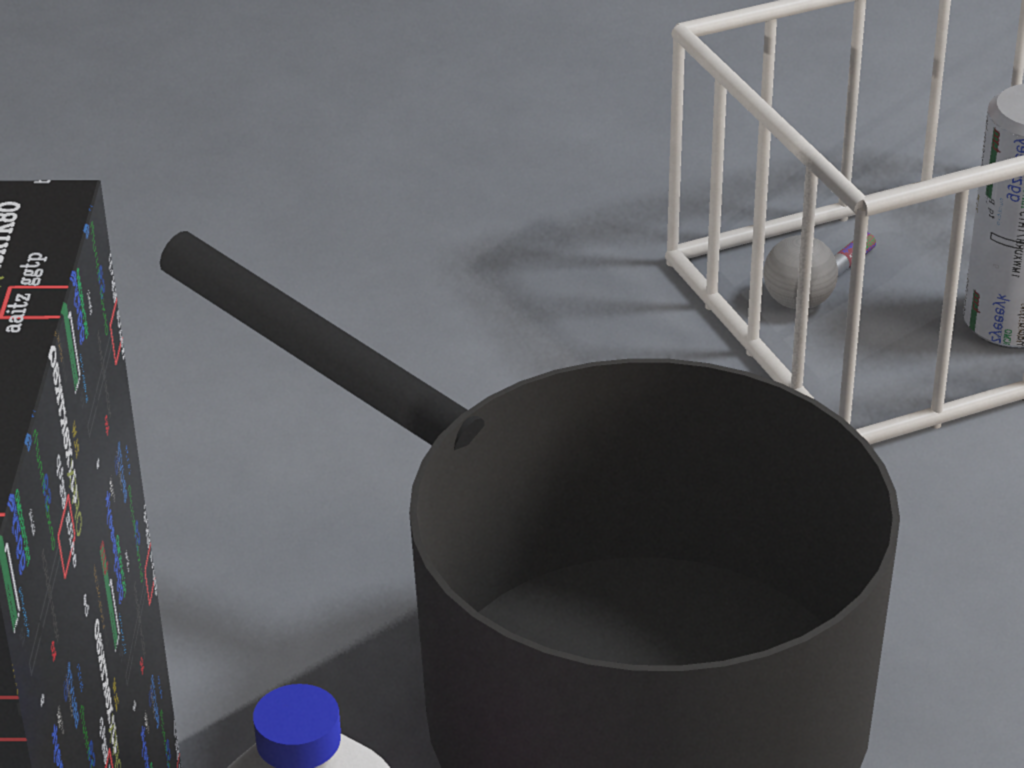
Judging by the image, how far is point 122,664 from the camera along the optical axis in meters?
0.848

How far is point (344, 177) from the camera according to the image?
4.593 ft

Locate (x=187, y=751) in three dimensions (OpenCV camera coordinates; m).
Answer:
(-0.140, 0.158, 1.026)

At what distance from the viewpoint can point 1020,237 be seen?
120.8 cm

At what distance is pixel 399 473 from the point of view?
1177mm

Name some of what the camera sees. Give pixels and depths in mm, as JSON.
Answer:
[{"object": "pot", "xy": [623, 554], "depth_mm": 1116}]

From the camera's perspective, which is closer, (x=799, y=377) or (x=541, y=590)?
(x=541, y=590)

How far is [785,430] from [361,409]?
26.2 cm

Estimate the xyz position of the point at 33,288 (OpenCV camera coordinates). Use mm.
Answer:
(-152, -30, 759)

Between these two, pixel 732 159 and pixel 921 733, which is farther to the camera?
pixel 732 159

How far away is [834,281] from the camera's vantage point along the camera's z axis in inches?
49.96

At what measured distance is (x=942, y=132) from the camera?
4.696 feet

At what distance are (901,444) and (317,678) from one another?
32.5cm

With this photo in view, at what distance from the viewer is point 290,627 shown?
1088 mm

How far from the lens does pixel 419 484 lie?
987 millimetres

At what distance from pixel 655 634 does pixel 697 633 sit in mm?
19

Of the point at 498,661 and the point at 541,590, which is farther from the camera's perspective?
the point at 541,590

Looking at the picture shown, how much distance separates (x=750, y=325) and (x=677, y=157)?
105 millimetres
